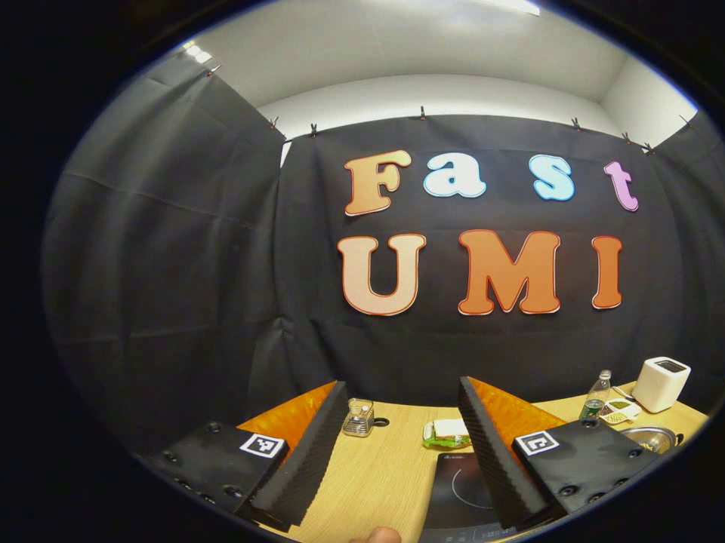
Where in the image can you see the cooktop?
(461, 490)

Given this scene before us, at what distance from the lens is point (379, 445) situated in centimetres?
46.1

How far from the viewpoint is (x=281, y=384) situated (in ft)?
2.58

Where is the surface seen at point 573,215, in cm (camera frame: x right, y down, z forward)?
(75.2, -24.2, 60.3)

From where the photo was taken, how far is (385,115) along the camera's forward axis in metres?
1.16

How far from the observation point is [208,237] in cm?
62.6

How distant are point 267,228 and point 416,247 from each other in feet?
1.96

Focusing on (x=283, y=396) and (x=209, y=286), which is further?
(x=283, y=396)

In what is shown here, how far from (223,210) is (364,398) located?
3.073 feet

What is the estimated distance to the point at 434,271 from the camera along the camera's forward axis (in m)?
0.78

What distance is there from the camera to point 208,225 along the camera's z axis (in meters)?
0.63

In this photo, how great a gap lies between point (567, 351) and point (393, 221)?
84.5cm

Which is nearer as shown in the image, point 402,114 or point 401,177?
point 401,177

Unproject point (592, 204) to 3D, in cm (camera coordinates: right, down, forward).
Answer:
(85.8, -30.4, 56.9)

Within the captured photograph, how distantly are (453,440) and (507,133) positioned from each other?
4.180ft

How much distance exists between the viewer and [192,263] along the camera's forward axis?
22.00 inches

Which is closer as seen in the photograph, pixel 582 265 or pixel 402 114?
pixel 582 265

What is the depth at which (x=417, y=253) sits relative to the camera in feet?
2.63
